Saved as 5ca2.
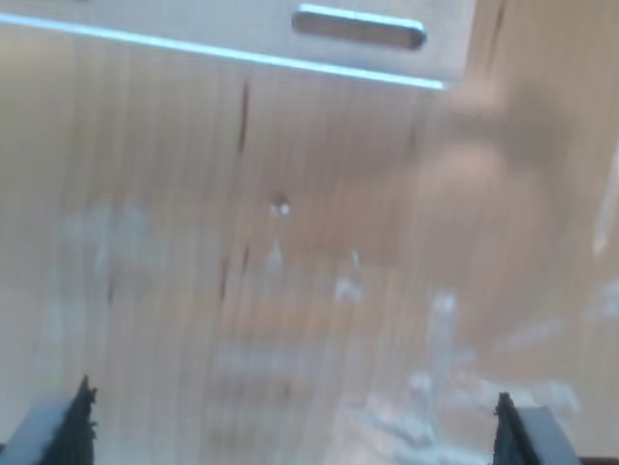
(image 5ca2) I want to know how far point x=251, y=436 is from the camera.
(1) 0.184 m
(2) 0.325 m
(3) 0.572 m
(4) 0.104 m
1
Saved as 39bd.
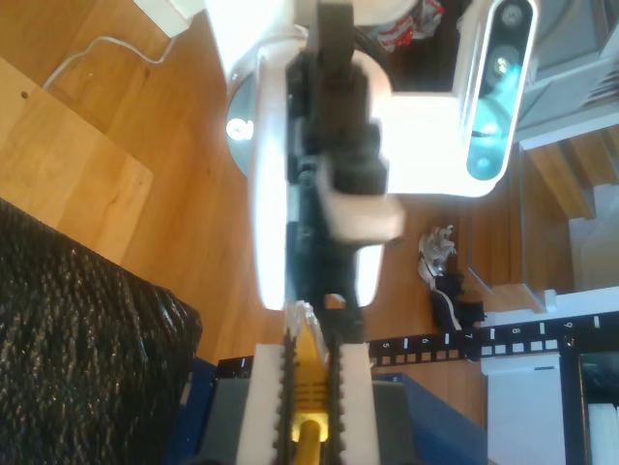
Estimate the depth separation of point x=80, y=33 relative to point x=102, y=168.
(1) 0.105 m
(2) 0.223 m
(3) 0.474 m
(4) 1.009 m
4
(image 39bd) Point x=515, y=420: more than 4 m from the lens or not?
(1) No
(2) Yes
1
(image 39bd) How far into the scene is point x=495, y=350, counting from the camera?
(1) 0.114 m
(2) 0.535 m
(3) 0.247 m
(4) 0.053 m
2
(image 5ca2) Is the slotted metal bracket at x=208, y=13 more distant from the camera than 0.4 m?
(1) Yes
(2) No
2
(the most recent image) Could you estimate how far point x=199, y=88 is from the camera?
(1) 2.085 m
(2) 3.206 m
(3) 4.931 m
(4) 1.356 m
1
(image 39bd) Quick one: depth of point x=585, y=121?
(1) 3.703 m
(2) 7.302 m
1
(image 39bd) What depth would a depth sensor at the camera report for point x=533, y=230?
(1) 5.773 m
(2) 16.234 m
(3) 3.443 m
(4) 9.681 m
3
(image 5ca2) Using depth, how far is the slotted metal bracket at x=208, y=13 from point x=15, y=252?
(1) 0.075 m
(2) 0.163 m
1
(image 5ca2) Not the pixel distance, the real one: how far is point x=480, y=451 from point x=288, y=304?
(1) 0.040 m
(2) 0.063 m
2
